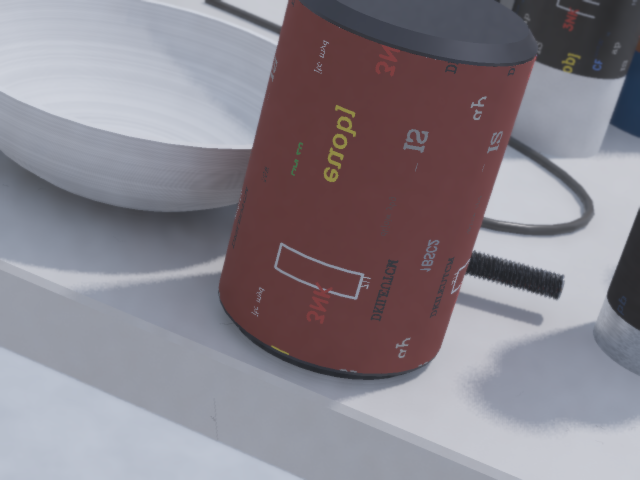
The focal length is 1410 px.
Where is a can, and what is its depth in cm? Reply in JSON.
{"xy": [372, 178], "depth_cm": 39.5}
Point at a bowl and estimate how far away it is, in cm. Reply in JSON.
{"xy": [131, 91], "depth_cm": 56.4}
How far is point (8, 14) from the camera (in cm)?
53.7
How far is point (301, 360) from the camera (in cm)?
42.1
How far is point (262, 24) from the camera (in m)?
0.718
